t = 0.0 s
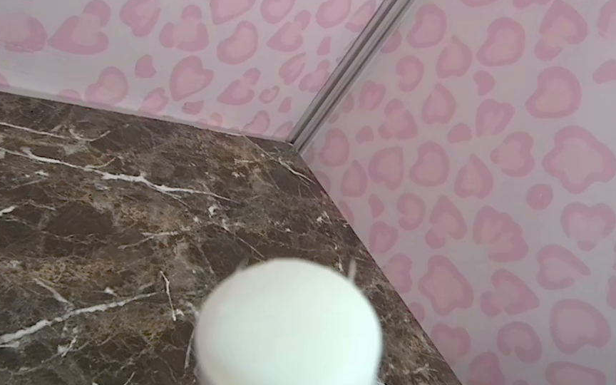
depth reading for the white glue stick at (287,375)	5.6 centimeters.
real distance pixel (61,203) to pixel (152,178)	13.1 centimeters.
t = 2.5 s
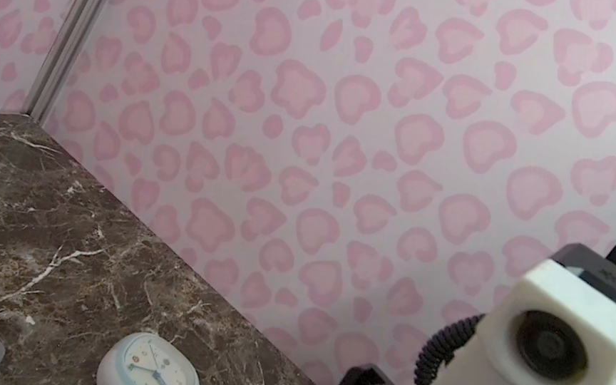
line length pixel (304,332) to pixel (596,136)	50.7 centimeters.
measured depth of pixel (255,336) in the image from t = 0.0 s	5.9 centimeters.
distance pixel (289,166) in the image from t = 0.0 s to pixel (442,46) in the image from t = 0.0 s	32.1 centimeters.
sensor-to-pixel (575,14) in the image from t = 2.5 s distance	66.6 centimeters.
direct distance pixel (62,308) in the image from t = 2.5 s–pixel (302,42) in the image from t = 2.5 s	48.5 centimeters.
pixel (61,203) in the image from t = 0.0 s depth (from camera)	46.5 centimeters.
